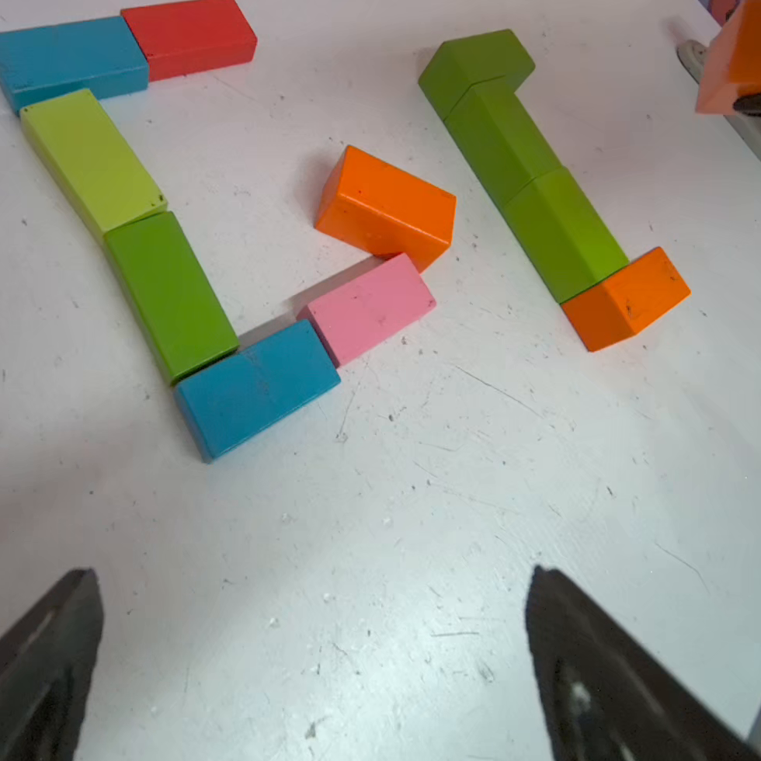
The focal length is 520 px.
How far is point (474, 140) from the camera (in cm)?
30.0
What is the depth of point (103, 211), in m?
0.20
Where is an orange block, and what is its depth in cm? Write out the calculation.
Location: (392, 214)
Opposite edges: (326, 183), (450, 243)
Size in pixels = √((450 - 326)² + (243 - 183)²) = 138 px
Real size ≈ 6.3 cm
Depth = focal length · real size / size in pixels = 520 · 6.3 / 138 = 23.7 cm
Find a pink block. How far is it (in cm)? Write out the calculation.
Location: (381, 302)
Opposite edges: (353, 280), (387, 339)
Size in pixels = √((387 - 353)² + (339 - 280)²) = 68 px
Real size ≈ 2.8 cm
Depth = focal length · real size / size in pixels = 520 · 2.8 / 68 = 21.4 cm
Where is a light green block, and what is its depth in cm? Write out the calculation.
Location: (97, 169)
Opposite edges: (50, 99), (132, 220)
Size in pixels = √((132 - 50)² + (220 - 99)²) = 146 px
Real size ≈ 6.0 cm
Depth = focal length · real size / size in pixels = 520 · 6.0 / 146 = 21.4 cm
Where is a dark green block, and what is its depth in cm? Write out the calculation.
Location: (175, 302)
Opposite edges: (132, 223), (205, 365)
Size in pixels = √((205 - 132)² + (365 - 223)²) = 160 px
Real size ≈ 6.1 cm
Depth = focal length · real size / size in pixels = 520 · 6.1 / 160 = 19.8 cm
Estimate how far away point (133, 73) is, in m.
0.23
